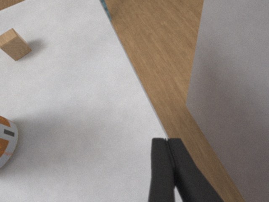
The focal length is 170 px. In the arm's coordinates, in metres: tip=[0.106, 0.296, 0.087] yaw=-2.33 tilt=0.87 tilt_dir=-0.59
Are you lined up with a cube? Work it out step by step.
Cube: pixel (13, 44)
Spot straight below the gripper: (166, 156)
Error right in the picture ≈ -0.205 m
Error up in the picture ≈ 0.157 m
Picture right, in the arm's axes = (cos(yaw), sin(yaw)) = (cos(-2.33), sin(-2.33)) = (-0.688, -0.725)
Picture up, in the arm's axes = (-sin(yaw), cos(yaw)) = (0.725, -0.688)
Move = error right × picture right + error up × picture up = -0.205 × (-0.688, -0.725) + 0.157 × (0.725, -0.688) = (0.255, 0.041) m
New position = tip + move = (0.106, 0.296) + (0.255, 0.041) = (0.361, 0.337) m
Length of the move = √(0.255² + 0.041²) = 0.258 m
Lined up (within 0.02 m)? 0.258 ≥ 0.02, so no
